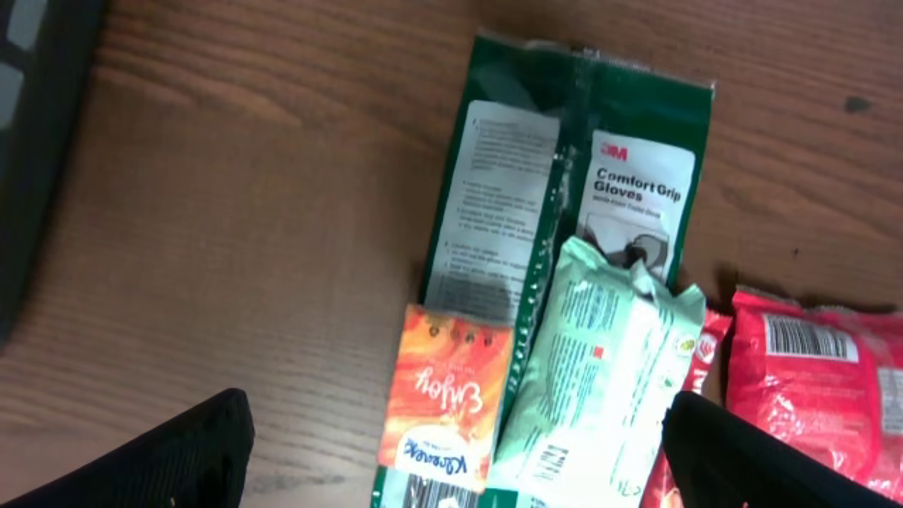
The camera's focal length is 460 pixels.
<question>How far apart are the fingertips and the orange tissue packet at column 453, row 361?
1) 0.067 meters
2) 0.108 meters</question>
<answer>2) 0.108 meters</answer>
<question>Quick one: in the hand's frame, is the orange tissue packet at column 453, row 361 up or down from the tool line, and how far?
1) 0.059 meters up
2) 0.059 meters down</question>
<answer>2) 0.059 meters down</answer>
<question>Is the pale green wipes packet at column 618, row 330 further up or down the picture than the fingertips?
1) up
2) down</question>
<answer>1) up</answer>
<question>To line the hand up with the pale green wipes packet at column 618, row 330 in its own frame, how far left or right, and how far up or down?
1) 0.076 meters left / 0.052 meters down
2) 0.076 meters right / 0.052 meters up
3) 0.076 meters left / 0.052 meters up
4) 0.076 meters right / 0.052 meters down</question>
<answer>4) 0.076 meters right / 0.052 meters down</answer>
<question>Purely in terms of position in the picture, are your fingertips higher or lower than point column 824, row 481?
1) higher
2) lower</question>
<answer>1) higher</answer>
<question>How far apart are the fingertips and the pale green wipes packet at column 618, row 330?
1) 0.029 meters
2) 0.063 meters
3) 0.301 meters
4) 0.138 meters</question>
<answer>4) 0.138 meters</answer>
